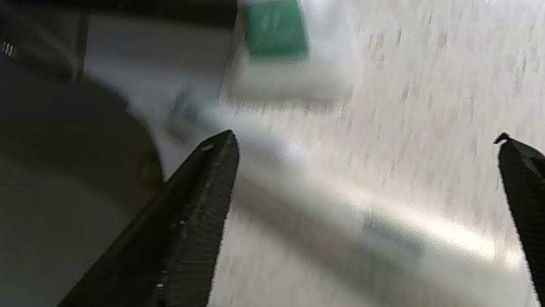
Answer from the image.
please estimate depth for the green label
Don't use digits.

nineteen centimetres

In this image, is the green label narrower than 1 centimetre?

no

